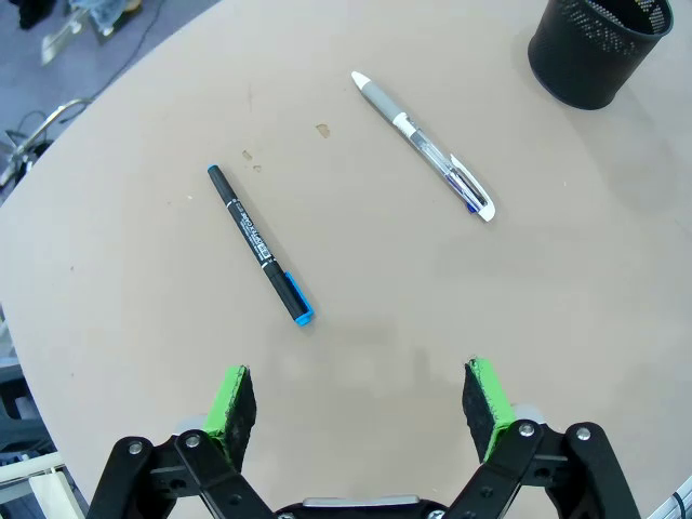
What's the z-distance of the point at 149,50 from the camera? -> Roughly 1.363 m.
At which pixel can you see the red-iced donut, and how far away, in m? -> I don't see a red-iced donut.
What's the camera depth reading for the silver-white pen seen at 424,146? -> Roughly 0.251 m.
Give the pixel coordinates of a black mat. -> This image doesn't seem to have a black mat in it.
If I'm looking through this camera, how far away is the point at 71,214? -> Roughly 0.297 m.
